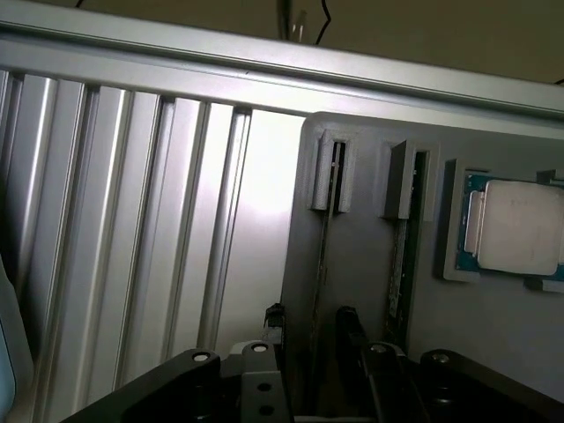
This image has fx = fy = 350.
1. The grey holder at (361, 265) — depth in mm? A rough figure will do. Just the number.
173
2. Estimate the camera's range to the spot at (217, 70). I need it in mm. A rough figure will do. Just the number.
183
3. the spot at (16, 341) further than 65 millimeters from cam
yes
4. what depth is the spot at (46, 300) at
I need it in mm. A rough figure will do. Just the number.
178
